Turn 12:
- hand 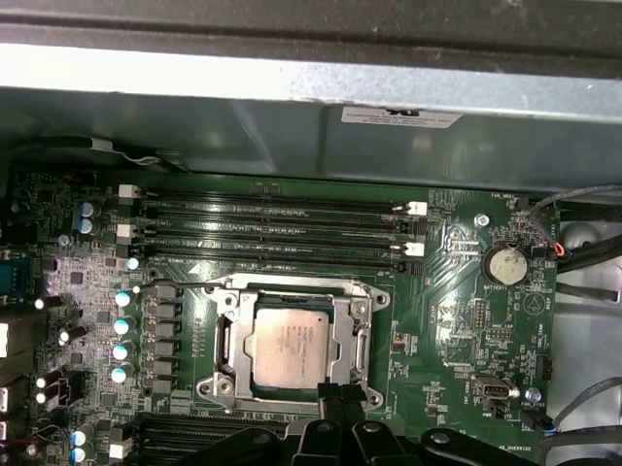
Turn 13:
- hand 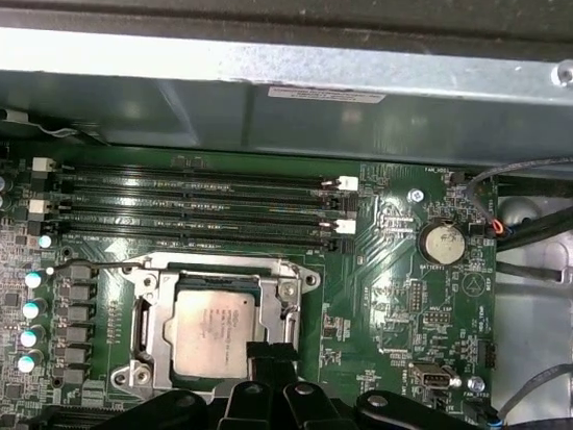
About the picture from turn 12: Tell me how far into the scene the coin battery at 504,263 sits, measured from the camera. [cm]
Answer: 20.4 cm or so.
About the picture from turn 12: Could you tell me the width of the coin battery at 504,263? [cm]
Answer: About 2.3 cm, judging by the image.
